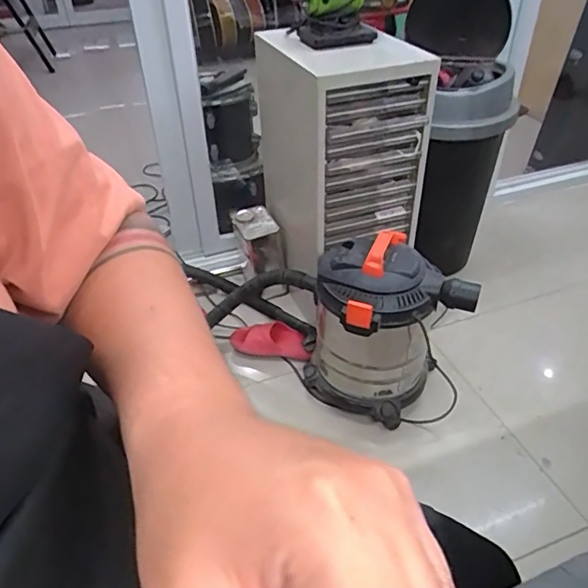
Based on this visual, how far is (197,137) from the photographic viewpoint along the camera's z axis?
4.907 feet

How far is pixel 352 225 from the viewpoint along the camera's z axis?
1.31 metres

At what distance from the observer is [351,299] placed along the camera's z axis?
3.391ft

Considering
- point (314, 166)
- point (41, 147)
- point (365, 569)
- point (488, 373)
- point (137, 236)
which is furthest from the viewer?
point (488, 373)

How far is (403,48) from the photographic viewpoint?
118.4 cm

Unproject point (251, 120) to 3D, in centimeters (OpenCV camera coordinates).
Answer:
(-14.1, -57.8, 173.8)

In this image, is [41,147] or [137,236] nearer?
[41,147]

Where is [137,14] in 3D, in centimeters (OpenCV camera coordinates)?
(-38.2, -68.2, 127.4)

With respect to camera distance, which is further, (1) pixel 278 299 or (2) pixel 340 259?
(1) pixel 278 299

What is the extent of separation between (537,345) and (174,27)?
3.952 feet

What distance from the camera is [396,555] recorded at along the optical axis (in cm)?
14.3

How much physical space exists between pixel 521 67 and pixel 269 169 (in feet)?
3.60

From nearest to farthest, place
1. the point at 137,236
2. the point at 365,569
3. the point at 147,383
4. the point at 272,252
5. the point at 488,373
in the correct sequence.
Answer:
the point at 365,569
the point at 147,383
the point at 137,236
the point at 488,373
the point at 272,252

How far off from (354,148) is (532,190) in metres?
1.10

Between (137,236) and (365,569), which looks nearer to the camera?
(365,569)

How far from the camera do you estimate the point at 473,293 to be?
1052 millimetres

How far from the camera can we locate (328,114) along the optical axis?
3.684ft

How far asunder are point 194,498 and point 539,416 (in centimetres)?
129.5

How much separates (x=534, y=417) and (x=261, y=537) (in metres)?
1.30

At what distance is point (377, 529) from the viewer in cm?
14.5

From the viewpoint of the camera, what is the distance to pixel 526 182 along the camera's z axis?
199.8 centimetres

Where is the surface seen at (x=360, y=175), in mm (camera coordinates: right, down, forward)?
(152, -270, 1191)

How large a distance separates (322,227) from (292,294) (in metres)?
0.38
